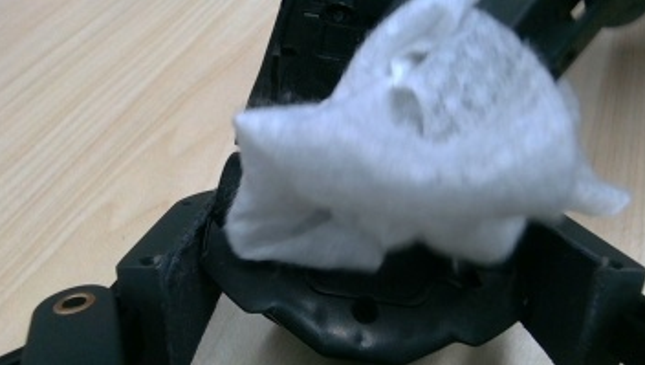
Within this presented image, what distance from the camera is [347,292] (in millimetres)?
71

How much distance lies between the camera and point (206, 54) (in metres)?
0.199

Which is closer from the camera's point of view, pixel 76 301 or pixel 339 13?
pixel 76 301

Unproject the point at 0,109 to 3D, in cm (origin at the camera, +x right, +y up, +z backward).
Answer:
(-16.1, 3.7, -19.8)

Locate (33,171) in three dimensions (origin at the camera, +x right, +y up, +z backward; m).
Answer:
(-0.124, 0.005, -0.169)

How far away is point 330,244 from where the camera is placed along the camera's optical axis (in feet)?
0.238

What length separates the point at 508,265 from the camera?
0.077 metres

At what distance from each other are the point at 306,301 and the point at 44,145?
0.547 feet

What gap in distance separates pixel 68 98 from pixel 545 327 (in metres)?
0.217

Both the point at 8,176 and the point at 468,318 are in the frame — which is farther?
the point at 8,176

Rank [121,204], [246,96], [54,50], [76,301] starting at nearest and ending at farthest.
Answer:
[76,301]
[121,204]
[246,96]
[54,50]

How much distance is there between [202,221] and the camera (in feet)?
0.258

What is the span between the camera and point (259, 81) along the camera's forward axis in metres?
0.091

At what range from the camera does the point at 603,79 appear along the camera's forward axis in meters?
0.152

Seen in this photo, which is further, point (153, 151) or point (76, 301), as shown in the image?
point (153, 151)

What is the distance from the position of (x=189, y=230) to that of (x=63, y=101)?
0.166 metres

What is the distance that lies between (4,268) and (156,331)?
0.120 metres

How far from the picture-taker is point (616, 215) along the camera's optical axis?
12.1 centimetres

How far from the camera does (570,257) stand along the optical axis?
0.065 metres

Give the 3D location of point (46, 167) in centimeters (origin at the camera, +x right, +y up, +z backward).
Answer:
(-11.8, 0.6, -16.9)

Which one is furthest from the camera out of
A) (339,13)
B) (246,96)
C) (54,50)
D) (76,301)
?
(54,50)

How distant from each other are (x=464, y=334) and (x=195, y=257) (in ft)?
0.168

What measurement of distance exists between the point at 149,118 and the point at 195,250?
123 mm
